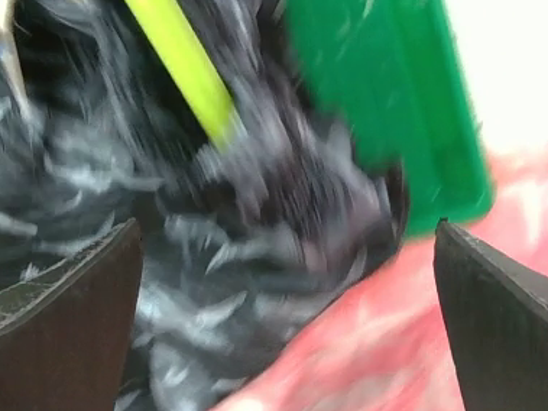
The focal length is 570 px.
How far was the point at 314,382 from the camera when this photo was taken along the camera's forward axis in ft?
1.254

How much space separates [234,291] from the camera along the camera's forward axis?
355mm

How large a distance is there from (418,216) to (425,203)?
0.130ft

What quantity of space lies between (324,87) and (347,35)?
4.5 cm

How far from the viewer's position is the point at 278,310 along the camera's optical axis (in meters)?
0.357

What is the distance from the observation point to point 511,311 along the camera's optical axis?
9.8 centimetres

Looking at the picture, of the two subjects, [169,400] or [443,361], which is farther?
[169,400]

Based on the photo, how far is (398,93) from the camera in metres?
0.429

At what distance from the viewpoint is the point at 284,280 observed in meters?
0.353

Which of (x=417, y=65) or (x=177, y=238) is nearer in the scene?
(x=177, y=238)

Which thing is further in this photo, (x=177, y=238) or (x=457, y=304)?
(x=177, y=238)

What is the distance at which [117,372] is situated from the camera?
13.3 cm

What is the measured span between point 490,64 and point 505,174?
0.331 feet

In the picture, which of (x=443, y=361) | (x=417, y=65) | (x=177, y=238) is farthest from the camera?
(x=417, y=65)

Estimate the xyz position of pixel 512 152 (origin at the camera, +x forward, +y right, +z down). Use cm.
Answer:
(41.3, 17.8, -3.9)

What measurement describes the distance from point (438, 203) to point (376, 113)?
0.271 ft

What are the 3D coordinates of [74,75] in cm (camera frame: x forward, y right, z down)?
(35.1, -12.4, -8.1)

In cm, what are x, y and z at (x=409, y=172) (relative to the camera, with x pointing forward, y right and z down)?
(43.1, 10.5, -2.5)

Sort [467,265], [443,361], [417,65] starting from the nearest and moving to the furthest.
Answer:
[467,265] → [443,361] → [417,65]

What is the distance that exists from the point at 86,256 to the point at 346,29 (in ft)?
1.134

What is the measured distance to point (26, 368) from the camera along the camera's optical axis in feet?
0.291

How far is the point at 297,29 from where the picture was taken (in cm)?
41.8

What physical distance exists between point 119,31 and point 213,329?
228 mm
